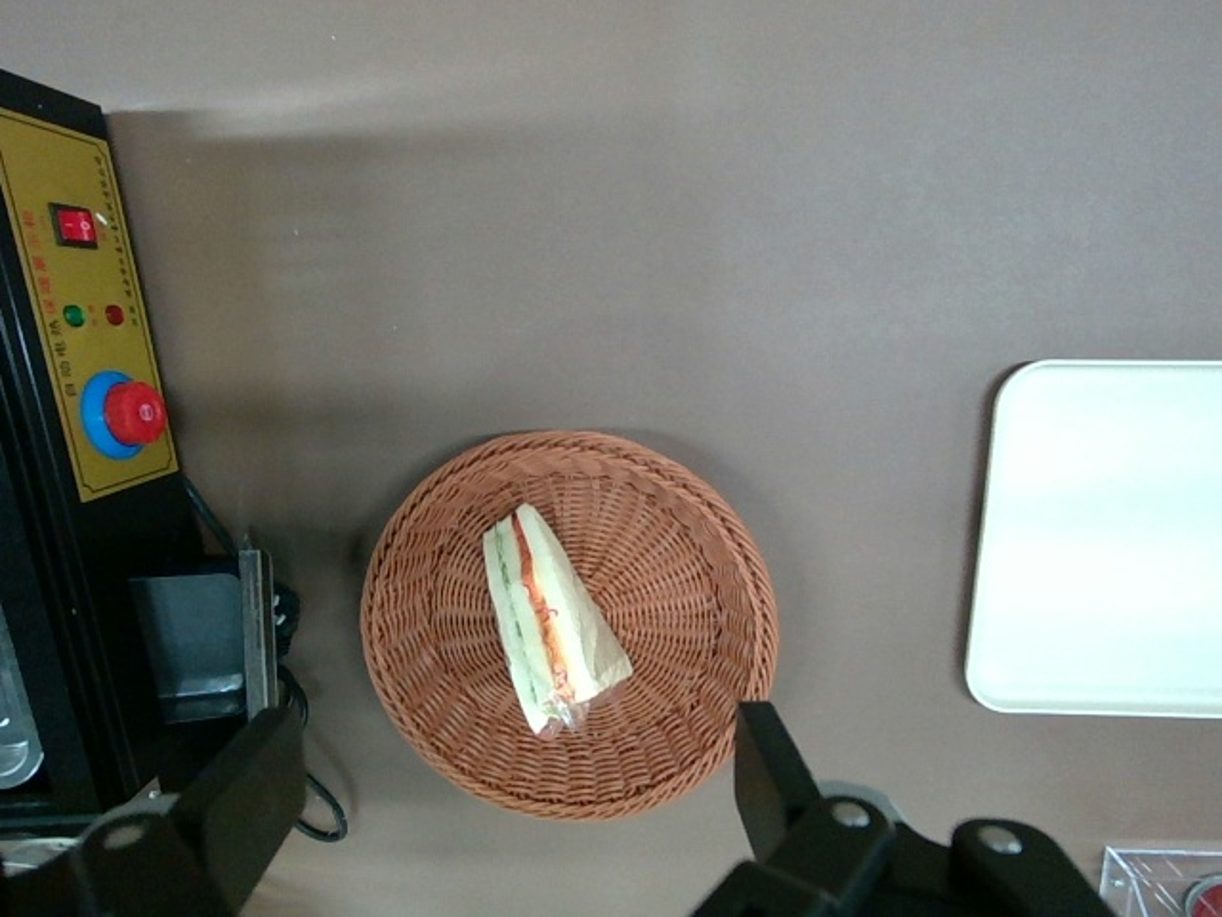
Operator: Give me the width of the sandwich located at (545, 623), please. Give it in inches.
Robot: 2.6 inches
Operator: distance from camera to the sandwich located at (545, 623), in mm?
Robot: 472 millimeters
